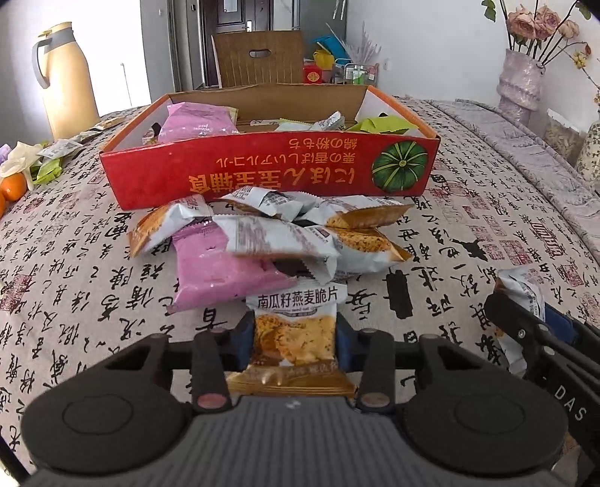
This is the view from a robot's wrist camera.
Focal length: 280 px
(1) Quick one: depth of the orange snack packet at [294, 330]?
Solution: 13.7 centimeters.
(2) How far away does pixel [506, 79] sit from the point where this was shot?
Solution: 47.1 centimeters.
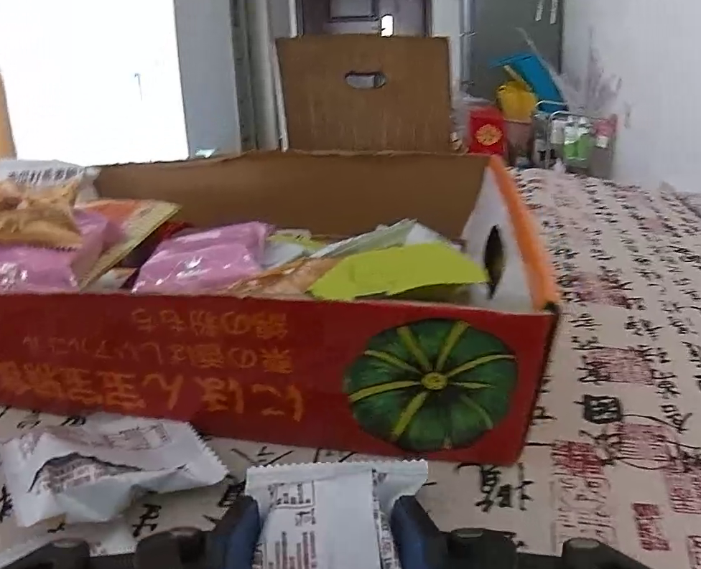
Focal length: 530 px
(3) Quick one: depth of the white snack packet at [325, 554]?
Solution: 11.1 centimeters.
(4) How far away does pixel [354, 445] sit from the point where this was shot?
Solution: 19.9 centimeters.
